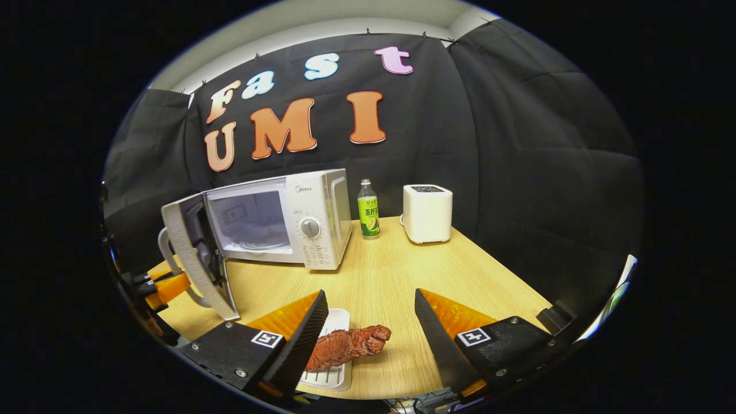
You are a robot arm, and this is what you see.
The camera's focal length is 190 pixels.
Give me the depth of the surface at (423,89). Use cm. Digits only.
62.8
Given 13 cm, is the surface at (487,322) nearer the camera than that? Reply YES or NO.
YES
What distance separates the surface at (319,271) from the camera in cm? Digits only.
39.6
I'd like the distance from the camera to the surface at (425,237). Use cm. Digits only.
47.5
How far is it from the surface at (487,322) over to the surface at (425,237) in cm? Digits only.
41.0
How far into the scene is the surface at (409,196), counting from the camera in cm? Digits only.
49.1
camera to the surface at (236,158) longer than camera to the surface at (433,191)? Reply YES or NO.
YES
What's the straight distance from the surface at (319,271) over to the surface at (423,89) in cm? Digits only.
90.0
